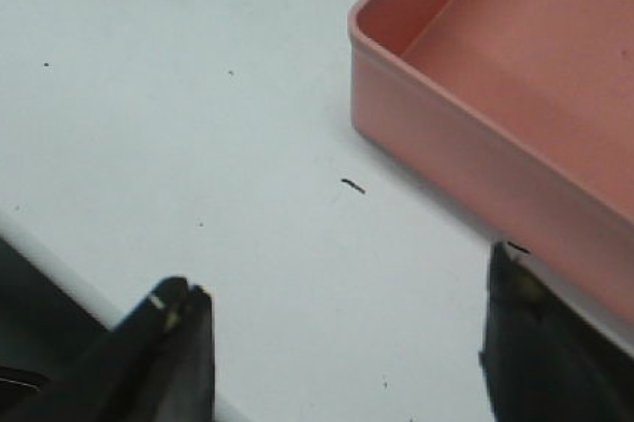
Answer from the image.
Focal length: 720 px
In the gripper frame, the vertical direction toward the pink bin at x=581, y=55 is down.
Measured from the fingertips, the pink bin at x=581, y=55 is 38.2 centimetres away.
